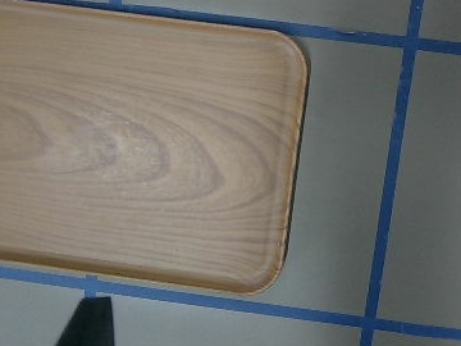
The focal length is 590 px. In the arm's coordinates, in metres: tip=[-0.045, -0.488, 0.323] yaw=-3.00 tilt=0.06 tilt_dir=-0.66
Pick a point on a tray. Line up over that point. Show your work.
Tray: pixel (105, 142)
Going straight down, the gripper lands at: (279, 138)
Offset right in the image ≈ -0.146 m
Offset up in the image ≈ -0.001 m
Image right, in the arm's axes = (cos(yaw), sin(yaw)) = (cos(-3.00), sin(-3.00)) = (-0.990, -0.141)
Image up, in the arm's axes = (-sin(yaw), cos(yaw)) = (0.141, -0.990)
Move = offset right × image right + offset up × image up = -0.146 × (-0.990, -0.141) + (-0.001) × (0.141, -0.990) = (0.144, 0.022) m
Target = tip + move = (-0.045, -0.488) + (0.144, 0.022) = (0.099, -0.466) m
Distance to move = √(0.144² + 0.022²) = 0.146 m
Lined up before the move (within 0.02 m)? 0.146 ≥ 0.02, so no
